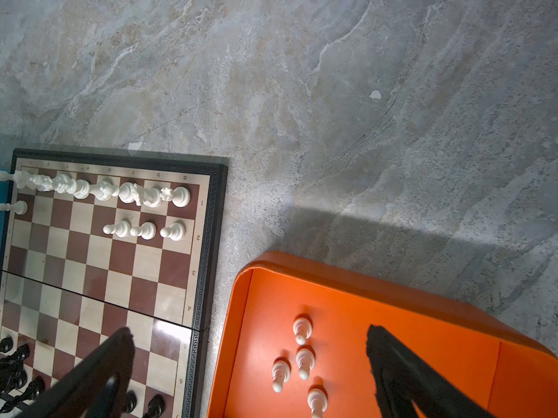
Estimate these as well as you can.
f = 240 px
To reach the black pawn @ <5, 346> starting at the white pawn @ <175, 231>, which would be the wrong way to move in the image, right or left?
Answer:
Right
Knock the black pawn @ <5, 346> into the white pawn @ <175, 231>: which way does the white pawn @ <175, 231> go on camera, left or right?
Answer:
Right
